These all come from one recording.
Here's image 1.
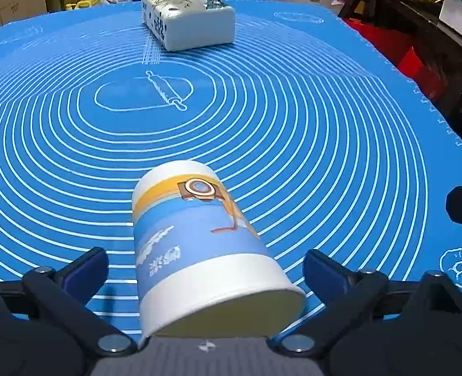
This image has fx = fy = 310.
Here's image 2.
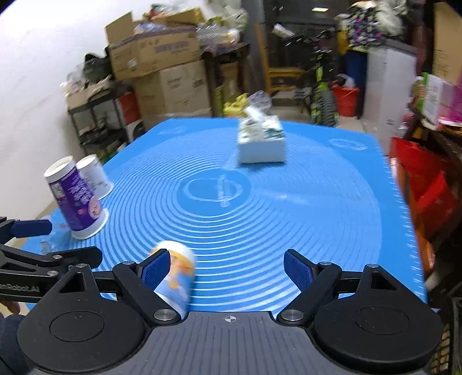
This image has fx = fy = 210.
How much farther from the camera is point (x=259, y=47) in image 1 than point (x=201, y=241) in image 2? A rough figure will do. 88 mm.
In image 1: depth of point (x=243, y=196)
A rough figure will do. 211 mm.
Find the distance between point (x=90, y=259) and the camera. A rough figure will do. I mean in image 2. 142 mm.
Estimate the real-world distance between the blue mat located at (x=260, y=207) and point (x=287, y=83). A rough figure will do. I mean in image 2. 2437 mm.
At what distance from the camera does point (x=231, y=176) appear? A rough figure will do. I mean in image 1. 222 mm.
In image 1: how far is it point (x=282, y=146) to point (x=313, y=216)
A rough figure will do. 69 mm.
